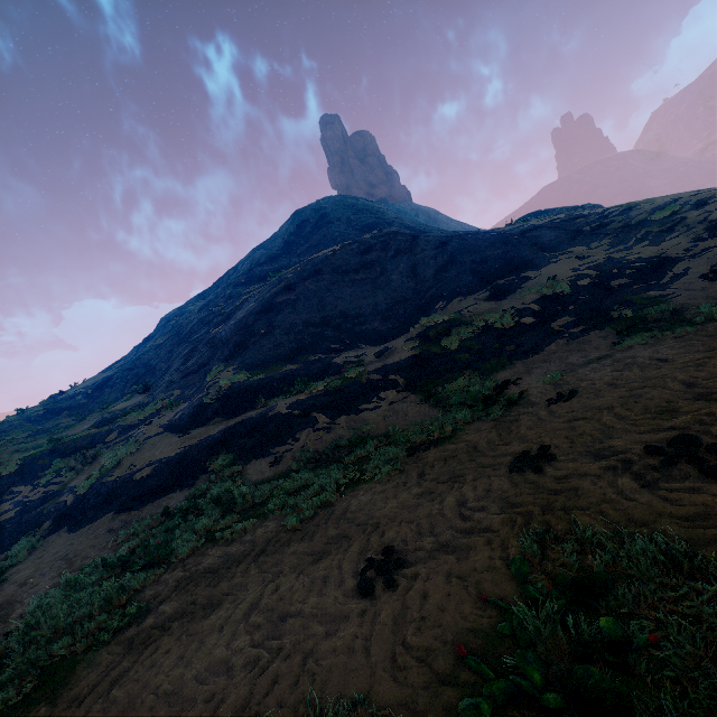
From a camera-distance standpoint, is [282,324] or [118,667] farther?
[282,324]

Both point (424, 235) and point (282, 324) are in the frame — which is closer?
point (282, 324)

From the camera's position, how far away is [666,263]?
13.4 meters

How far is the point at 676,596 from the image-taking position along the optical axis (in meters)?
2.34

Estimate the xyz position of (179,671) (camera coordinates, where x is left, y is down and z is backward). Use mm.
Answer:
(1718, 3011, -3447)

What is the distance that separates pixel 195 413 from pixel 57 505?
17.6ft

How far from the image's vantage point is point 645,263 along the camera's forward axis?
13781mm

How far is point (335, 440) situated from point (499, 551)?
23.2ft

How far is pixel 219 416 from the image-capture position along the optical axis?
1468 centimetres

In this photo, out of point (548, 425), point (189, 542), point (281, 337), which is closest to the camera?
point (548, 425)

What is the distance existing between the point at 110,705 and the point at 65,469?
1534 centimetres

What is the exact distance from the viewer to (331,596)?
3701mm

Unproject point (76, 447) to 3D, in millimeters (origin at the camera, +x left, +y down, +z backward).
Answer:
(13545, 4282, -17234)

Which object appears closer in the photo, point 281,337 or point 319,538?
point 319,538

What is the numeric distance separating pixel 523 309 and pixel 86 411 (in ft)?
96.8

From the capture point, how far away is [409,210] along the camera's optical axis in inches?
2773

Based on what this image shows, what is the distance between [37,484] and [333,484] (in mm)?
15633

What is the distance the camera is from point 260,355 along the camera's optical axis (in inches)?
717

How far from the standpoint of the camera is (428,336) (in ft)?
48.4

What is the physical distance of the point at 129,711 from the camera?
3.22m

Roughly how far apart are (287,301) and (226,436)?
11.0 m

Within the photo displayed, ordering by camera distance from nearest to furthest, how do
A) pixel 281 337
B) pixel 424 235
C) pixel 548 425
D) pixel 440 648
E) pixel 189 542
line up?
pixel 440 648 < pixel 548 425 < pixel 189 542 < pixel 281 337 < pixel 424 235

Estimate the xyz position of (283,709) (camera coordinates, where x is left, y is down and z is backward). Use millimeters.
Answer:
(544, 2564, -2617)
